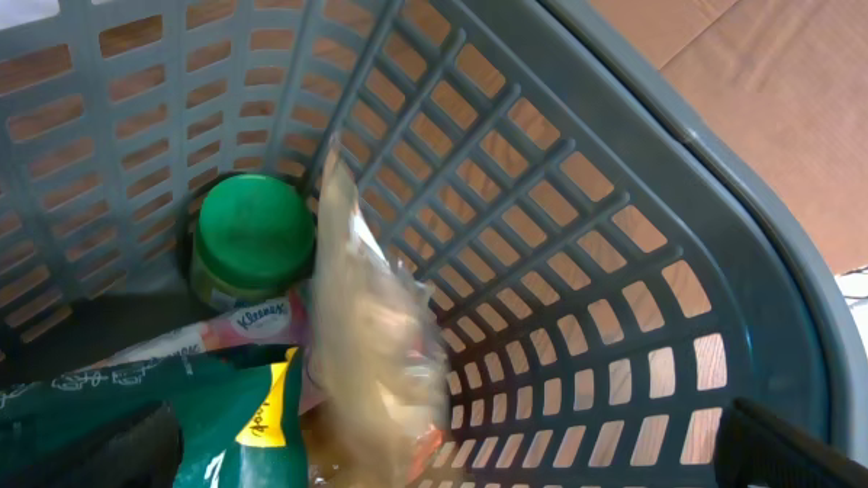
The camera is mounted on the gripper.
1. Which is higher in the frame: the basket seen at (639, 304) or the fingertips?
the basket seen at (639, 304)
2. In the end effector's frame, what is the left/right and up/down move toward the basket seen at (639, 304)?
right: 4.5 in; down: 1.9 in
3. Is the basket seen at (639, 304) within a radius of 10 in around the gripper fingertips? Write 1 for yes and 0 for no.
1
